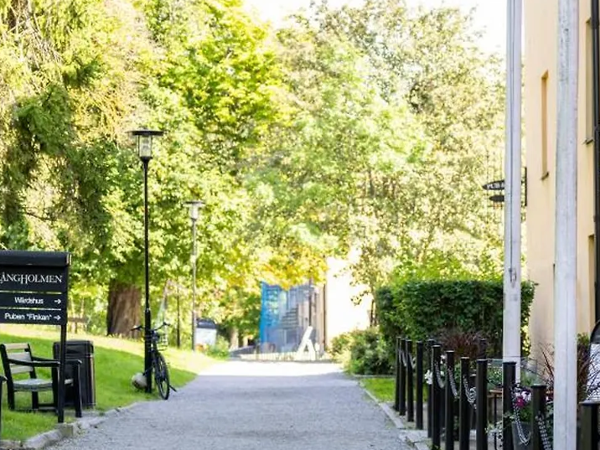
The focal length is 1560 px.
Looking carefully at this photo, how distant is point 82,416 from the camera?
2041cm

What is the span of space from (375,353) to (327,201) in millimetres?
10337

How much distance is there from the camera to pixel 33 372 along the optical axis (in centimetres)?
2108

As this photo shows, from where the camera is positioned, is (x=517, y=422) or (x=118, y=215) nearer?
(x=517, y=422)

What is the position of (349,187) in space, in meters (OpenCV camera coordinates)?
(1.39, -1.06, 44.37)

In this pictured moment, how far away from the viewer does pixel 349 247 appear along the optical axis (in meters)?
44.5

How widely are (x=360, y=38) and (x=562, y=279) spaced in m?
38.5

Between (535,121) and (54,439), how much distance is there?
15.5m

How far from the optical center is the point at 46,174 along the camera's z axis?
26.2 m

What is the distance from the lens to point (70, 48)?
25676 mm

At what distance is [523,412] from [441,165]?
3289 cm

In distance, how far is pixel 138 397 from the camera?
25466 mm

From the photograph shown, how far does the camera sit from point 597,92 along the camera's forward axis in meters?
17.3

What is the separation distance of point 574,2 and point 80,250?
18.1 m

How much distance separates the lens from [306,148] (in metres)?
44.5

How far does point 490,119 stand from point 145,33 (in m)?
17.5

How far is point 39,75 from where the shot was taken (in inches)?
993

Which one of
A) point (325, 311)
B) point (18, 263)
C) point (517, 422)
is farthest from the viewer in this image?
point (325, 311)

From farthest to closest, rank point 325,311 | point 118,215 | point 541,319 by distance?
point 325,311
point 118,215
point 541,319

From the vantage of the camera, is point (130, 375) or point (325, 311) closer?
point (130, 375)

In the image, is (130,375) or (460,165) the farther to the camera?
(460,165)

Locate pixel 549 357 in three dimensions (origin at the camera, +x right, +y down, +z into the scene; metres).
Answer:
(4.15, 2.21, 26.00)

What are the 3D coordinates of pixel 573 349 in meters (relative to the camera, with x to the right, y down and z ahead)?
(1.68, 0.76, 9.61)
